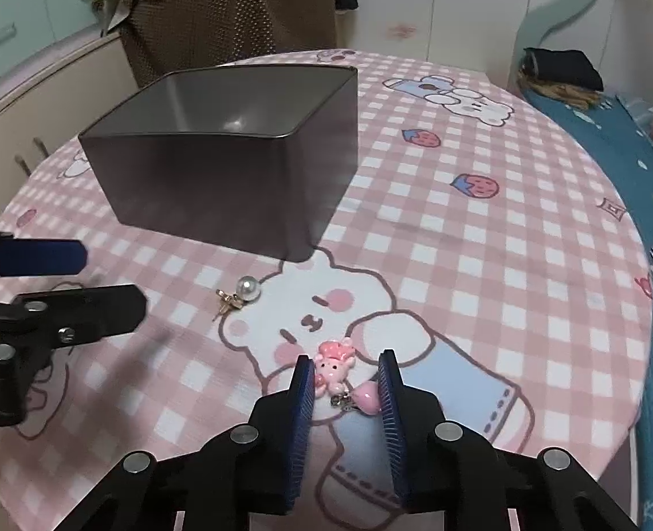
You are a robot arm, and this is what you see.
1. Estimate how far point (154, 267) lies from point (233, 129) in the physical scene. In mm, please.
Approximately 121 mm
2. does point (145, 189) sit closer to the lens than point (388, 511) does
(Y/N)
N
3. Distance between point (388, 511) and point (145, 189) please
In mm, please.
Approximately 187 mm
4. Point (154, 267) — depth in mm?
Approximately 180 mm
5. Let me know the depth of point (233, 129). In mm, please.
Approximately 242 mm
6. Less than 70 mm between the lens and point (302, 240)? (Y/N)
N
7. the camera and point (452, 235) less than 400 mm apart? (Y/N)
Y
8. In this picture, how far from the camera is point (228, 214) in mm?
Approximately 165 mm
